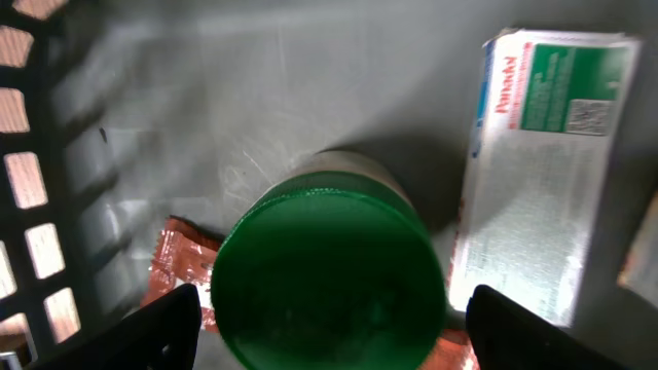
For the TCP to aim directly at the box @ (558,73), the required in-plane correction is 9 centimeters right and 5 centimeters up.
In the gripper's forward direction, the gap from the tips to the box @ (558,73) measures 7 centimeters.
